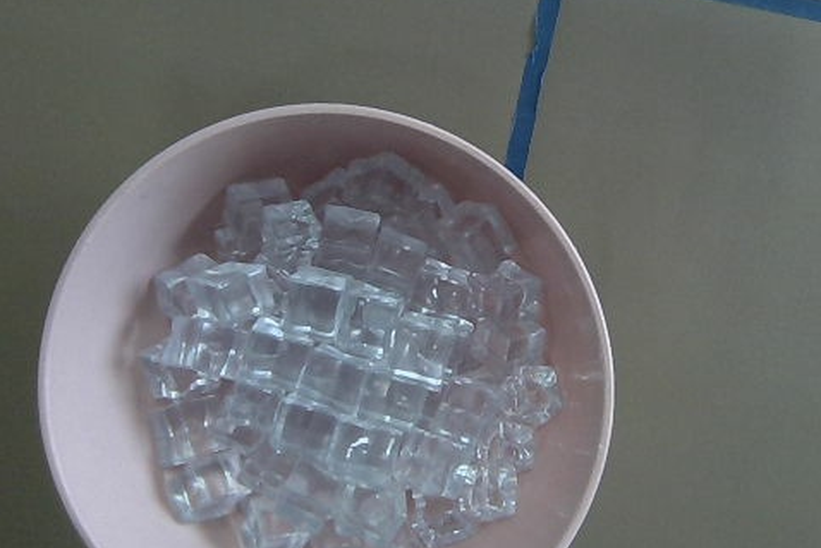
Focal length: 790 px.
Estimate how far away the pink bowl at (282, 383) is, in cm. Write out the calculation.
Actual size ≈ 20.1 cm
Edge pixels: (40, 383), (612, 383)
Size in pixels = 612 - 40 = 572 px
Depth = focal length × actual size / size in pixels = 790 × 20.1 / 572 = 27.8 cm
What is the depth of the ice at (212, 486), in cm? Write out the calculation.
Actual size ≈ 2.8 cm
Edge pixels: (169, 500), (236, 479)
Size in pixels = √((236 - 169)² + (500 - 479)²) = 70 px
Depth = focal length × actual size / size in pixels = 790 × 2.8 / 70 = 31.6 cm
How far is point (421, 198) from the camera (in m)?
0.327
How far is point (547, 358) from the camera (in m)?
0.335
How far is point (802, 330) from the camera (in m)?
0.373
